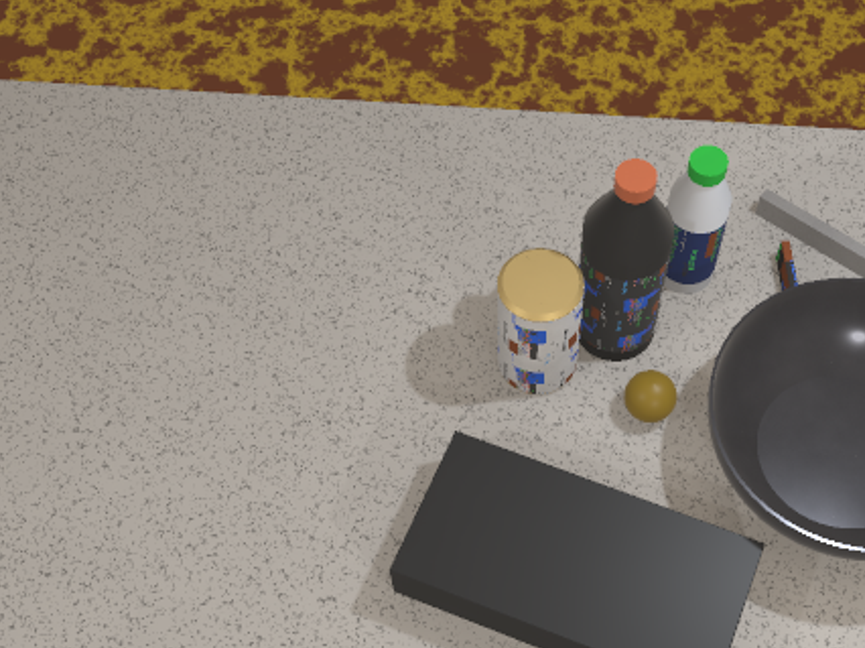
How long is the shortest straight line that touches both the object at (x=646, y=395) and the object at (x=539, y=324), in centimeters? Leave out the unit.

5

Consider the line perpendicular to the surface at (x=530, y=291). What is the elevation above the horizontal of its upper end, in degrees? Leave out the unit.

90

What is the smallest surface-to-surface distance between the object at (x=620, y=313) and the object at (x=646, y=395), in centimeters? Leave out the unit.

3

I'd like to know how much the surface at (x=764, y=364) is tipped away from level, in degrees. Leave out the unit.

44

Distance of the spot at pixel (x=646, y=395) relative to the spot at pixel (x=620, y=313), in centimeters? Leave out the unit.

7

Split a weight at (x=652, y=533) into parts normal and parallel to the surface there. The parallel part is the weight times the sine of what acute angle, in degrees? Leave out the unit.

0

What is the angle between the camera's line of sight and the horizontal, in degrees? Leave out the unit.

58

